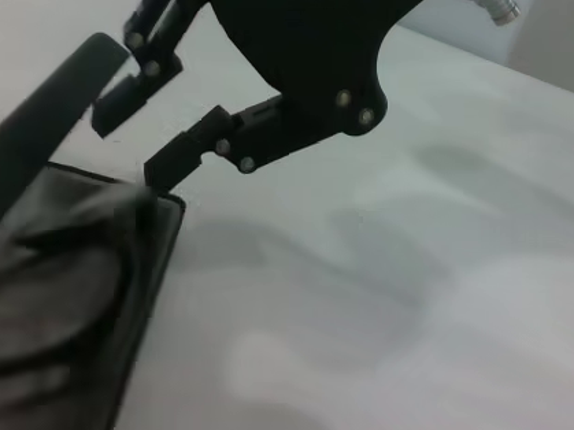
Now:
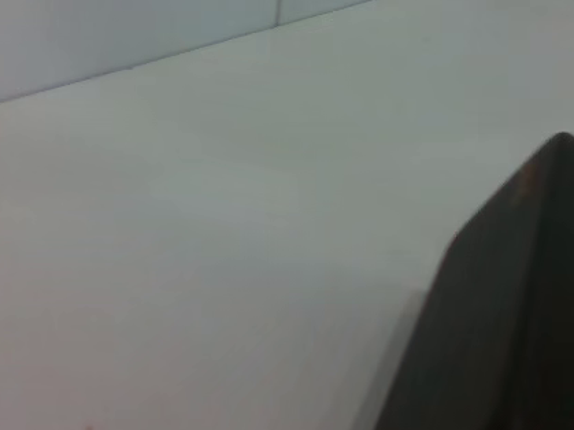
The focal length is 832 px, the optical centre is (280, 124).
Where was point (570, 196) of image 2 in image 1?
[89, 76]
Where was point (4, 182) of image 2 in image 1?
out of view
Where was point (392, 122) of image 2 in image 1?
[11, 48]
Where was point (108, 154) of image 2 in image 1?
out of view
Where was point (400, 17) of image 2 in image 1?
out of view
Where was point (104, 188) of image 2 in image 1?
out of view
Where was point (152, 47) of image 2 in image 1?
out of view
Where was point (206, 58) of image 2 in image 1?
out of view
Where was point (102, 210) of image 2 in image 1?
out of view
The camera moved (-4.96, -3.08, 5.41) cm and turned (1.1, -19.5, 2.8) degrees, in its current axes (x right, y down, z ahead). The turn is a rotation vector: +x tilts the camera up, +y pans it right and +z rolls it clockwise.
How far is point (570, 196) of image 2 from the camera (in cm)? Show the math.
Match in image 1: (89, 76)
Lens distortion: small
Corrected for the turn = (89, 76) rotated by (-1.1, 19.5, -2.8) degrees = (374, 95)
Parallax in x = 374 - 570 = -196 px
Pixels from centre = 374 - 280 = 94 px
Depth = (focal length * move right - pixels from centre * move ahead) / parallax = (832 * (-4.96) - 94 * 5.41) / (-196) = (-4126.72 - 508.54) / (-196) = -4635.26 / (-196) = 23.6 cm
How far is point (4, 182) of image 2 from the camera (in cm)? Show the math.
Match in image 1: out of view, so can't triangulate
Estimated depth ≈ 36.3 cm
